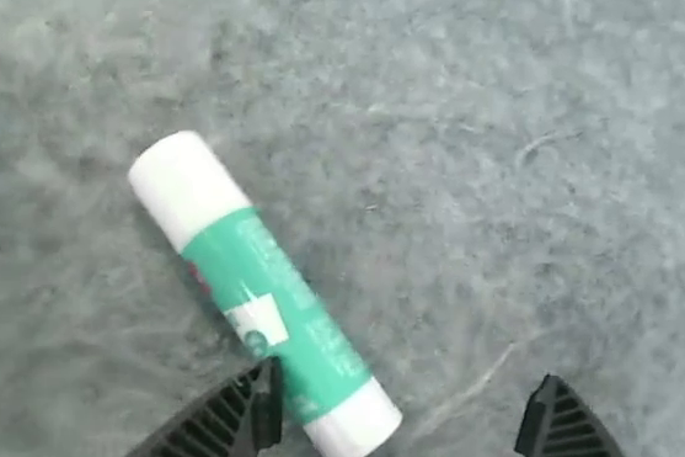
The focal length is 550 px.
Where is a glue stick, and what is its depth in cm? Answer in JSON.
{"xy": [261, 288], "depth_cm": 12.3}
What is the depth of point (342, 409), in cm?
12.1
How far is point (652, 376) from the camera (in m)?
0.15
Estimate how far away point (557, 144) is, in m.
0.17
